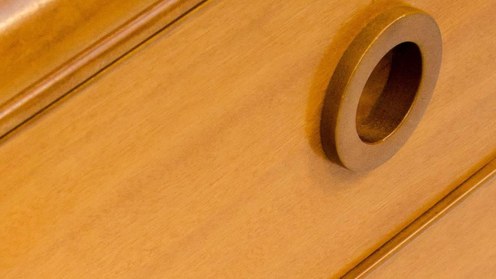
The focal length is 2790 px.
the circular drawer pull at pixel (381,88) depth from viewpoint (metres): 1.163
